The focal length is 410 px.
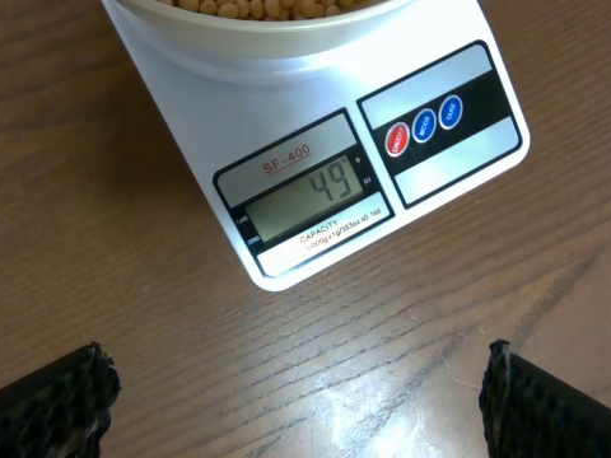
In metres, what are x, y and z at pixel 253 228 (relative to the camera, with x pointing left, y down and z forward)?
(0.023, 0.000, 0.185)

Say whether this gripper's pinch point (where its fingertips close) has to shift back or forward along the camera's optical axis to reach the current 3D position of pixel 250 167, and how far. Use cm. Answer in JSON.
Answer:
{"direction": "forward", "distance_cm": 8.7}

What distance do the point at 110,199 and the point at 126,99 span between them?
0.048 meters

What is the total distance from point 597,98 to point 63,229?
28.6 cm

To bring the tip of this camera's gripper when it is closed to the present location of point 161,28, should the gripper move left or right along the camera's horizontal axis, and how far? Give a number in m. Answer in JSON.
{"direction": "left", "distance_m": 0.034}

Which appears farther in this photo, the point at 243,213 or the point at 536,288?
the point at 536,288

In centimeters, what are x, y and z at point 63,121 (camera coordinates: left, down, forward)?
(11.4, -5.0, 19.1)

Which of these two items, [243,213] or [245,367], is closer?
[243,213]

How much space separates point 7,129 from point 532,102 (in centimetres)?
26.3

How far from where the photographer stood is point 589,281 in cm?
22.7

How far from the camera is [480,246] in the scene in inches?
8.59

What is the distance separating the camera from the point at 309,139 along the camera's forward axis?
0.605ft

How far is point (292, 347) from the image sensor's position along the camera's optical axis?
0.678 ft

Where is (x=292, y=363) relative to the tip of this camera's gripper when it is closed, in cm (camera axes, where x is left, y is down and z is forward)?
(0.5, 3.3, 11.2)

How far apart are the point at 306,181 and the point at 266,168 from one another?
0.061ft

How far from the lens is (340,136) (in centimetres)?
18.6

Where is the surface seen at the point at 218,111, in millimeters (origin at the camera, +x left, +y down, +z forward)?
(37, -50, 177)

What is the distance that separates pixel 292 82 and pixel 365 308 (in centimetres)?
11.5

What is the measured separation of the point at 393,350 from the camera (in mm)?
214

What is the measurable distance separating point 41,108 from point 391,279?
0.188 meters

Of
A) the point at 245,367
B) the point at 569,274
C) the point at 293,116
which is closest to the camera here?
the point at 293,116

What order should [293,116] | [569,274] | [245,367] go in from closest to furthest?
[293,116] → [245,367] → [569,274]

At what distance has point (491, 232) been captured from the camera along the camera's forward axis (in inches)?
8.62

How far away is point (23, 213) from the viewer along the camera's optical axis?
19.0cm

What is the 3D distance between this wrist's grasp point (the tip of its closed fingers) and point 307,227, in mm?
101

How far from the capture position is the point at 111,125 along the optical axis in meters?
0.194

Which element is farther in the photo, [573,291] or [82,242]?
[573,291]
